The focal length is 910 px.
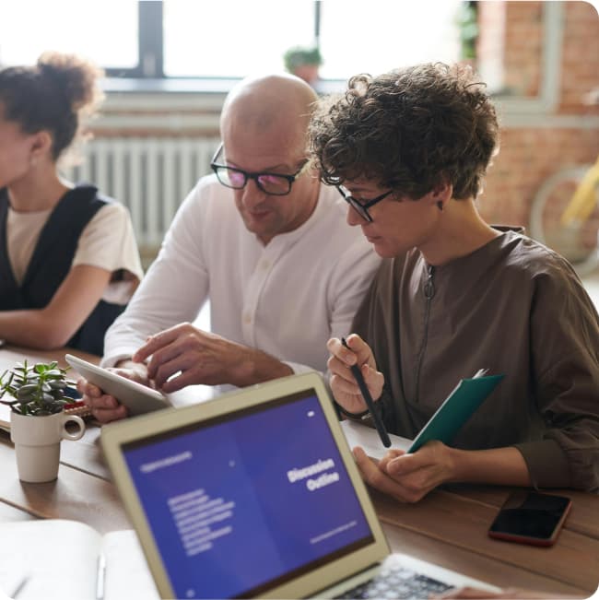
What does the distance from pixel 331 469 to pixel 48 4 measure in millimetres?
5074

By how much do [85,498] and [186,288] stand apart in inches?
38.1

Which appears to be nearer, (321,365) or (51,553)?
(51,553)

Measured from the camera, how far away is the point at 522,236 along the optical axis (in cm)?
163

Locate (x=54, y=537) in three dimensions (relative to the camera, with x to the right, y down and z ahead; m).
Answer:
(-0.31, 0.30, 1.17)

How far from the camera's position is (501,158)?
6.30 meters

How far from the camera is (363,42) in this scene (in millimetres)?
5938

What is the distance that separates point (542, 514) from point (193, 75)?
5.13 meters

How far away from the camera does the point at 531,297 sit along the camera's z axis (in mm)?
1506

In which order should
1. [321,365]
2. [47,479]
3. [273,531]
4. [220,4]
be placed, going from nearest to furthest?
[273,531]
[47,479]
[321,365]
[220,4]

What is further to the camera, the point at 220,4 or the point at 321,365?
the point at 220,4

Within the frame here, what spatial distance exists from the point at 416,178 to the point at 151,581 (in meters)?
0.83

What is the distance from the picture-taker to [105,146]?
5852mm

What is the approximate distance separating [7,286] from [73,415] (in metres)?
1.07

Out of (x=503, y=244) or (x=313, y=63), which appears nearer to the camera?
(x=503, y=244)

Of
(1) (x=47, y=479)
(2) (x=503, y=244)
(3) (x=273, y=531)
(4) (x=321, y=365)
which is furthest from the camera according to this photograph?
(4) (x=321, y=365)

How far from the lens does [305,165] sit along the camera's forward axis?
76.8 inches

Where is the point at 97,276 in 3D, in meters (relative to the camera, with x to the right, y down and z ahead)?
(-0.53, -0.06, 2.40)

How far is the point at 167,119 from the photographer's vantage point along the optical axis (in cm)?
591

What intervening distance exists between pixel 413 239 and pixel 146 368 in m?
0.58

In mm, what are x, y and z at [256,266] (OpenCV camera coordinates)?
(-100, -77, 2129)

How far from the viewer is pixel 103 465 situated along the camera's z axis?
142 centimetres

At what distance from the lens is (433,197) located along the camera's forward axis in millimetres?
1623
